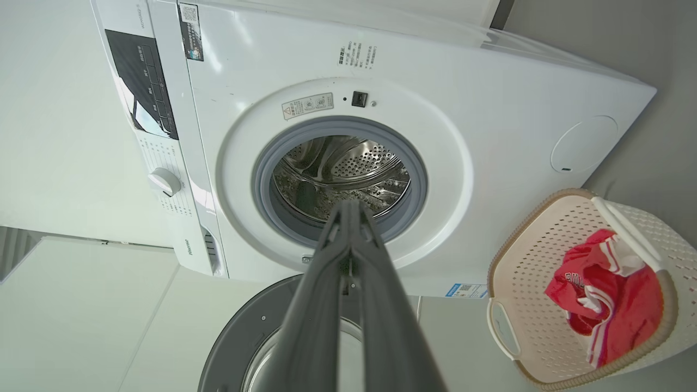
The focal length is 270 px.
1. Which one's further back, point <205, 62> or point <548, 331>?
point <548, 331>
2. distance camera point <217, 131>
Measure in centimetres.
42.9
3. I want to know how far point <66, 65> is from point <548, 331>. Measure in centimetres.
151.5
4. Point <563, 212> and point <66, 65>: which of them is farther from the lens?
point <66, 65>
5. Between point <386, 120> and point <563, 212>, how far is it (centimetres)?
34.4
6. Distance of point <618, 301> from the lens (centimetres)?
37.4
